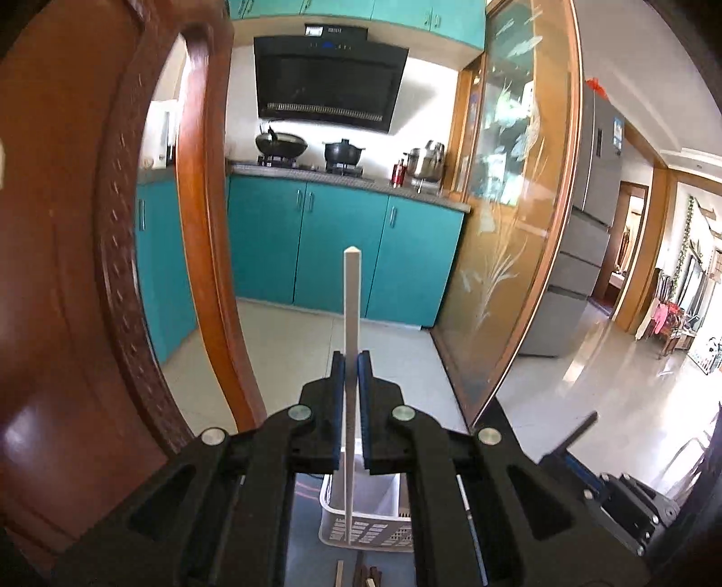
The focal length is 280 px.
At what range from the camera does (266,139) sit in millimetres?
1358

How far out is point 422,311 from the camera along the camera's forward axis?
5.272ft

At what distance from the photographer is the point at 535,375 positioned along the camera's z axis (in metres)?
1.369

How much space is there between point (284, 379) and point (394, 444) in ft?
3.668

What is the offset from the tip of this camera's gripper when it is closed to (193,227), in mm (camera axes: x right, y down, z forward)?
(-123, -85, 59)

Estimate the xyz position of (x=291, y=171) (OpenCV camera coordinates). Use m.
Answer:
(-0.296, -0.609, 1.304)

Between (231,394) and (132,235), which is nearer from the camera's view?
(132,235)

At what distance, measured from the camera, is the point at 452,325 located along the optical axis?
1.410m

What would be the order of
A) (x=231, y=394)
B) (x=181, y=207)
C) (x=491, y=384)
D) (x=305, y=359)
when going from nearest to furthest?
(x=181, y=207) < (x=231, y=394) < (x=491, y=384) < (x=305, y=359)

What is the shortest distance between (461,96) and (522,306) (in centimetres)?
158.7

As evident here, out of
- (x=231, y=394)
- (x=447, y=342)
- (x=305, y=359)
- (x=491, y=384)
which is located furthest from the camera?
(x=447, y=342)

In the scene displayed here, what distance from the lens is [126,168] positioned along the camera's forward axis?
4.01 inches

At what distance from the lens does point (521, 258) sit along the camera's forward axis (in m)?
0.865

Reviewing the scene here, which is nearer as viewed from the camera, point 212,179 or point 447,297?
point 212,179

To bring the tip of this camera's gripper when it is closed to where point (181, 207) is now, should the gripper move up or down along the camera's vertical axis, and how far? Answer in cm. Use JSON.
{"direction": "up", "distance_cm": 10.1}

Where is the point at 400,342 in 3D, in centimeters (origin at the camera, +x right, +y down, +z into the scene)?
(28.6, 28.5, 151.5)

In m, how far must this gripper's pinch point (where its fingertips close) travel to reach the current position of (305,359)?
1.167

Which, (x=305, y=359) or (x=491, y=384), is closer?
(x=491, y=384)

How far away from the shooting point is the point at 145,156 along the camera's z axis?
69.4 cm

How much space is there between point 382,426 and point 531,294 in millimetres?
909

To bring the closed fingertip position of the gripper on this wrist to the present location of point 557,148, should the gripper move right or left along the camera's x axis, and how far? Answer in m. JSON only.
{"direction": "right", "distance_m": 0.697}

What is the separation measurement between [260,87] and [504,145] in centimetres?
147.8

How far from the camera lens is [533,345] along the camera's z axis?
4.916ft

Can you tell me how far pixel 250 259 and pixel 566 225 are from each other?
1494mm

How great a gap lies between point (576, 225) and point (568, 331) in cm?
73.9

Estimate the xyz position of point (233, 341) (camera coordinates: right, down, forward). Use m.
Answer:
(-0.111, 0.047, 0.244)

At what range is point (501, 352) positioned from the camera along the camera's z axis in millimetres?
896
